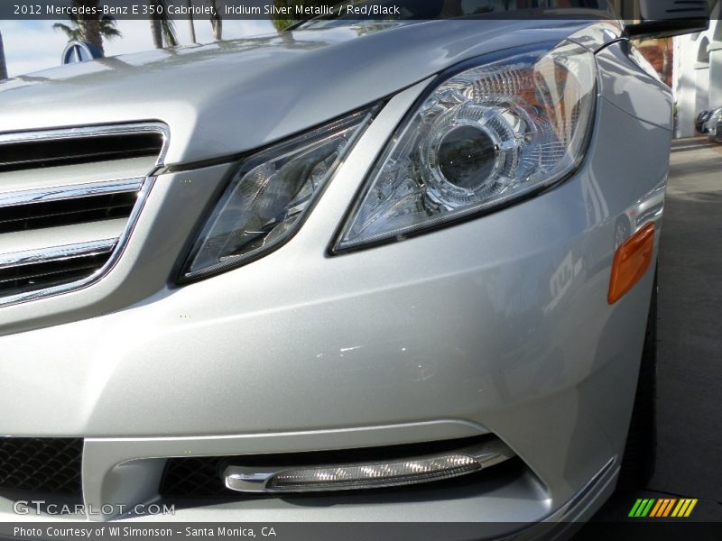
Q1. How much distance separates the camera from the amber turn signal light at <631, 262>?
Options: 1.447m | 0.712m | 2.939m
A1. 1.447m

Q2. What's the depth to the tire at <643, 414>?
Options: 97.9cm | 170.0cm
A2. 170.0cm

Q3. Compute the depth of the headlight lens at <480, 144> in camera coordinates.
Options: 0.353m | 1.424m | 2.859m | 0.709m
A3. 1.424m

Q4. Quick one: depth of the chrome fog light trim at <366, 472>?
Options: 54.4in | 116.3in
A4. 54.4in

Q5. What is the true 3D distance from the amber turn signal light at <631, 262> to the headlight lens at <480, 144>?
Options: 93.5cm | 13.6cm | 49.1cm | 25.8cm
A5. 25.8cm

